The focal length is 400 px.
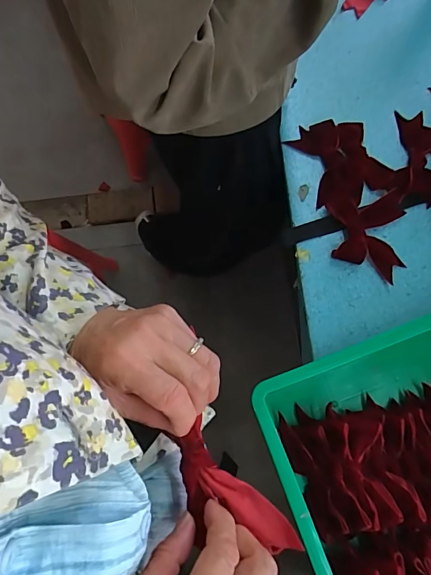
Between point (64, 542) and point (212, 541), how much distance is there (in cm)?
8.2

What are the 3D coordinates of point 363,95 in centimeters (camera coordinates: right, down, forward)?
(23.6, -30.8, 64.1)

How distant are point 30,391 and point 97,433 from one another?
0.043 m

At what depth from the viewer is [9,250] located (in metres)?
0.290

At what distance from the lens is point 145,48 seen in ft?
0.968

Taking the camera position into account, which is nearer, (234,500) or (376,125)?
(234,500)

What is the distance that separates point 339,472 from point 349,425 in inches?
2.12

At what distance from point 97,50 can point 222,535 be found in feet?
1.142

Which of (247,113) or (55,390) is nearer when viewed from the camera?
(55,390)

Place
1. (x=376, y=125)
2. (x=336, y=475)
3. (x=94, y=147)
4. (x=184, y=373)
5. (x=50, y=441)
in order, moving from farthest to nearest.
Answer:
(x=94, y=147) → (x=376, y=125) → (x=336, y=475) → (x=184, y=373) → (x=50, y=441)

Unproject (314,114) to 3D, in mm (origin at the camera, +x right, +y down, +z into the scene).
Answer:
(156, -272, 630)

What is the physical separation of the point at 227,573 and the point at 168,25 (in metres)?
0.351

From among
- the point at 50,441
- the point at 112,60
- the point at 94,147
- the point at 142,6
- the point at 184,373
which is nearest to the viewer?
the point at 50,441

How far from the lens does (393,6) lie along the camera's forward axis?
693 mm

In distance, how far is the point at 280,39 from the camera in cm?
39.2

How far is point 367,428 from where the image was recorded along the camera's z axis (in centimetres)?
45.8

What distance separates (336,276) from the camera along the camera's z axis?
21.99 inches

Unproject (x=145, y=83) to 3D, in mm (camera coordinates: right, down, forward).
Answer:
(-56, -163, 318)

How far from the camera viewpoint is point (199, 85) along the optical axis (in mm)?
344

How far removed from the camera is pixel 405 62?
2.165ft

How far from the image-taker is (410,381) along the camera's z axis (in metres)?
0.507

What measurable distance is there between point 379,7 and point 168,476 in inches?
31.53
